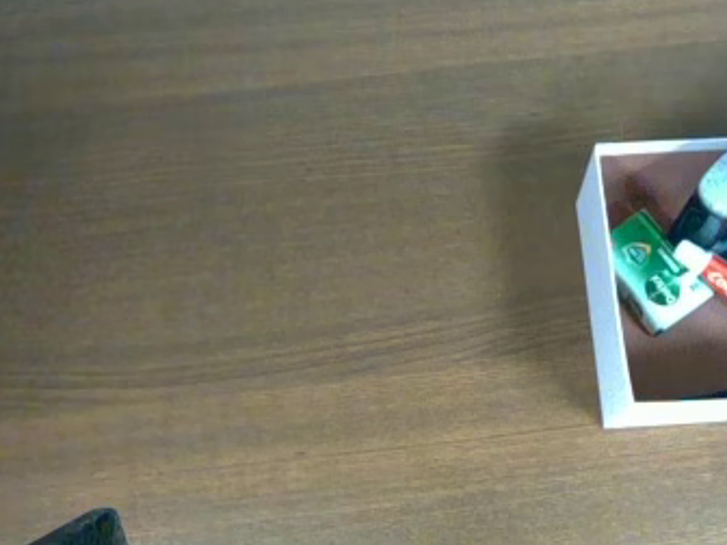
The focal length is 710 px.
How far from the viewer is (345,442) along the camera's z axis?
0.532m

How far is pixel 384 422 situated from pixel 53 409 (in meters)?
0.255

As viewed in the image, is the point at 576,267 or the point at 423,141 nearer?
the point at 576,267

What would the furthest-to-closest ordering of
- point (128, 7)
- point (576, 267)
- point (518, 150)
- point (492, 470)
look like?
1. point (128, 7)
2. point (518, 150)
3. point (576, 267)
4. point (492, 470)

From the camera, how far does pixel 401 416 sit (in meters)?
0.532

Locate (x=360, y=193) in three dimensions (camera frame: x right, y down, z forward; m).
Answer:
(0.000, -0.067, 0.608)

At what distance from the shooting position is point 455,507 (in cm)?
50.2

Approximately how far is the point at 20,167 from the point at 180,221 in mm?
157

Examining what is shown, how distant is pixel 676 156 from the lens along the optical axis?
49.2cm

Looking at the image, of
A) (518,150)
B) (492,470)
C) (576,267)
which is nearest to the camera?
(492,470)

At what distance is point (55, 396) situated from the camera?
581mm

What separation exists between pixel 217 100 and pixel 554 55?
1.013ft

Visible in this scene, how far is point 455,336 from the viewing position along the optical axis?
54.9 cm

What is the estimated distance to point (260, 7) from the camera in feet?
2.289

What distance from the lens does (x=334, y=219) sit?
60.3 centimetres

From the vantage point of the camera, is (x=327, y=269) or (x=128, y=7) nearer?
(x=327, y=269)

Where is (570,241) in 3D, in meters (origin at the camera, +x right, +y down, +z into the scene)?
(0.171, -0.026, 0.564)

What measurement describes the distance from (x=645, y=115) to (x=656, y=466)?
30.5 centimetres

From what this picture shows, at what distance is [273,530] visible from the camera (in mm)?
517

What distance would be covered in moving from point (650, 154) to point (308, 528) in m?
0.368

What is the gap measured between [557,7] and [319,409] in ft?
1.413

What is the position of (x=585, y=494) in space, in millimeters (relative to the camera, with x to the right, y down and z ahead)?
(162, 162, 490)

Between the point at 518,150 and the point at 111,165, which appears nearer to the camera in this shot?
the point at 518,150
